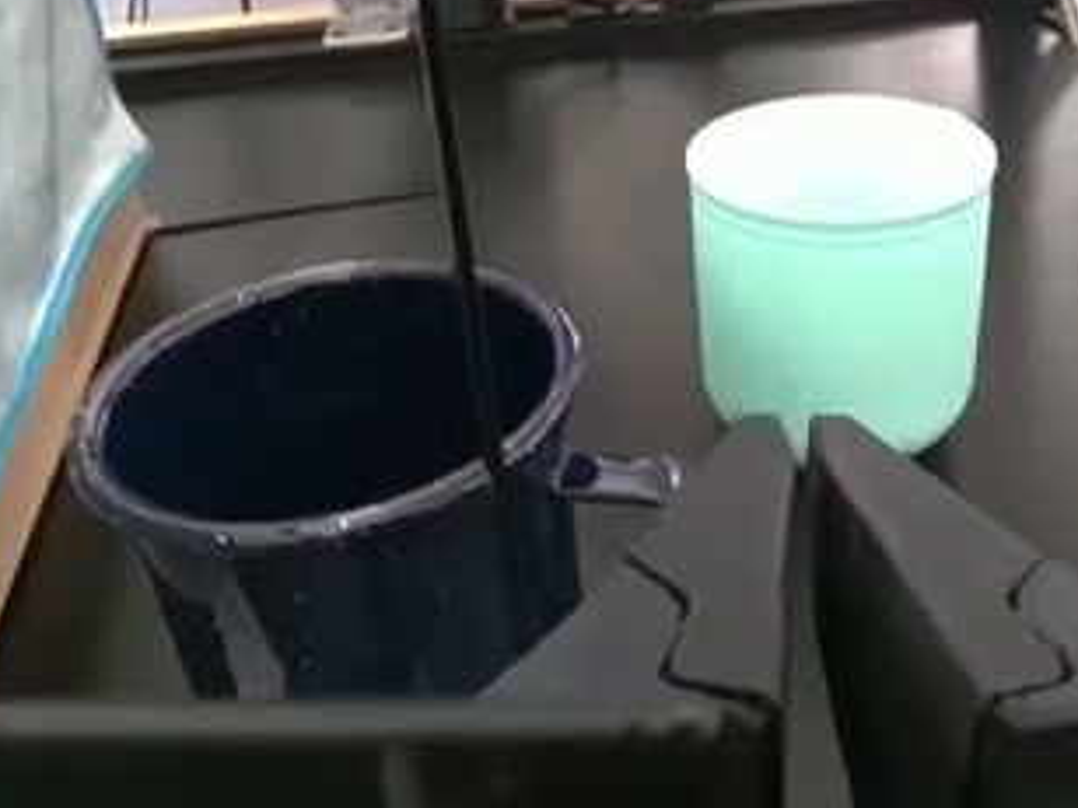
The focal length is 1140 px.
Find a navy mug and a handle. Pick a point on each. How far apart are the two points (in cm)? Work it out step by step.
Navy mug: at (362, 568), depth ≈ 20.2 cm
Handle: at (603, 477), depth ≈ 24.0 cm
Difference in the image plane ≈ 4.1 cm
Depth difference = 24.0 - 20.2 = 3.8 cm
Total distance = √(difference in the image plane² + depth difference²) = √(4.1² + 3.8²) = 5.6 cm
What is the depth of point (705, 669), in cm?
6.0
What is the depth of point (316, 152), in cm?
57.6
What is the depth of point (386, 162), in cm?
55.9
